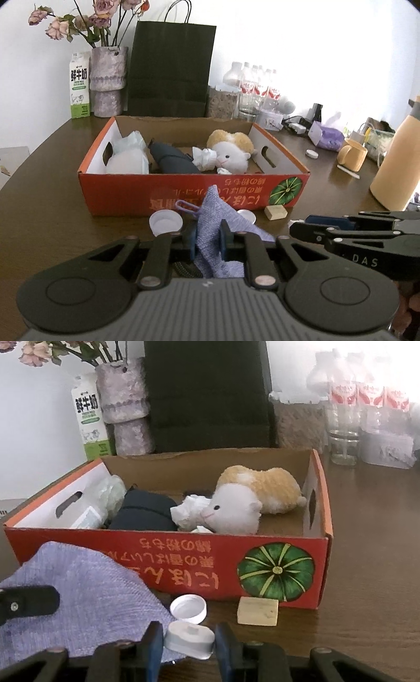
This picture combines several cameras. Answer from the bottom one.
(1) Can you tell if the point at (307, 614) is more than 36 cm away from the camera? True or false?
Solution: False
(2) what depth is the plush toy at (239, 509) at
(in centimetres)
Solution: Close to 32 cm.
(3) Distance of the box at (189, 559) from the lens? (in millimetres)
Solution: The box at (189, 559) sits about 247 mm away.
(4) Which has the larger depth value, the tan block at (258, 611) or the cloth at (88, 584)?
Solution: The tan block is further away.
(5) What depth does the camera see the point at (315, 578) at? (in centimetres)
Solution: Approximately 23 cm.
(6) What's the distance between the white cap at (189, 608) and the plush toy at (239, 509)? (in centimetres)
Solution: That's roughly 12 cm.
